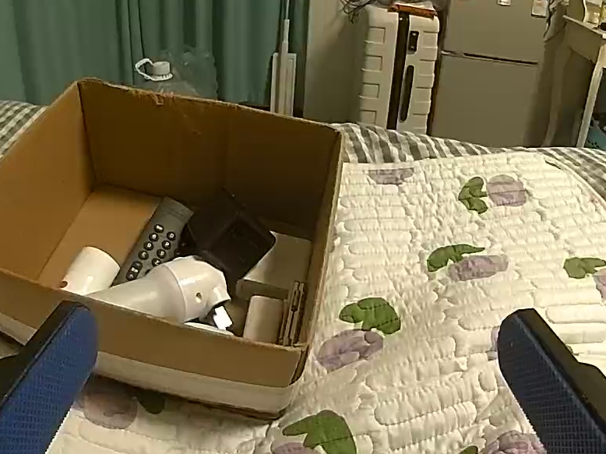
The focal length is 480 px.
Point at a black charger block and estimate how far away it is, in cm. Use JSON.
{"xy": [231, 239], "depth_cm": 31.3}
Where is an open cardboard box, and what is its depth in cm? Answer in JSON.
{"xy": [21, 191], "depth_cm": 29.2}
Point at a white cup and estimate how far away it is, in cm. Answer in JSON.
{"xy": [91, 269], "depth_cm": 29.9}
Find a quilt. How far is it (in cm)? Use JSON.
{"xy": [457, 307], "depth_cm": 29.2}
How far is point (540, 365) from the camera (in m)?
0.081
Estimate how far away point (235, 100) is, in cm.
223.0
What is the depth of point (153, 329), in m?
0.210
